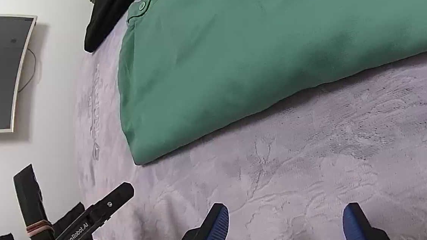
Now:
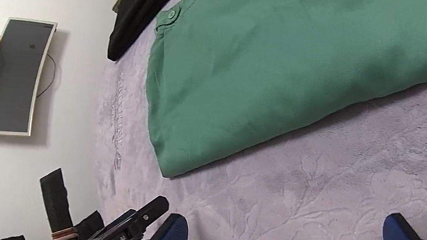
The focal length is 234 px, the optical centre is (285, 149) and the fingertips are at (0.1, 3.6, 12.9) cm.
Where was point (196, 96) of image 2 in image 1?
[161, 86]
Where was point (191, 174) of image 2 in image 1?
[160, 160]
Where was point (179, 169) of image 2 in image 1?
[148, 156]
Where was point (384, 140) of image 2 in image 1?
[333, 125]
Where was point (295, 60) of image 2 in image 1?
[245, 49]
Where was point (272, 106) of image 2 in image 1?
[224, 94]
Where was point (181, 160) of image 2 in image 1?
[149, 148]
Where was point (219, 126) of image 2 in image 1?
[180, 114]
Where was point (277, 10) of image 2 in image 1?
[234, 0]
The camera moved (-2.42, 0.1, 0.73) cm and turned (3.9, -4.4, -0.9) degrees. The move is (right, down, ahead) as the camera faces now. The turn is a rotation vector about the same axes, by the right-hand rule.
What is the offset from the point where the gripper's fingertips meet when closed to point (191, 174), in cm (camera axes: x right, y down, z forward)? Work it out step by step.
Match in image 1: (160, 160)
Lens distortion: too large to triangulate
Depth ~ 27.5 cm
Right of the camera ~ -11.7 cm
Down from the camera ~ 3.1 cm
From the fingertips = (right, down, depth) - fingertips = (-11.7, 3.1, 27.5) - (0.1, 3.6, 12.9) = (-11.8, -0.5, 14.6) cm
Between the fingers? no
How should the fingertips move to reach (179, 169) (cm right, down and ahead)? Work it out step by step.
Match in image 1: (148, 156)
Lens distortion: too large to triangulate
Depth ~ 27.7 cm
Right of the camera ~ -13.6 cm
Down from the camera ~ 2.6 cm
From the fingertips = (right, down, depth) - fingertips = (-13.6, 2.6, 27.7) - (0.1, 3.6, 12.9) = (-13.7, -1.0, 14.8) cm
Between the fingers? no
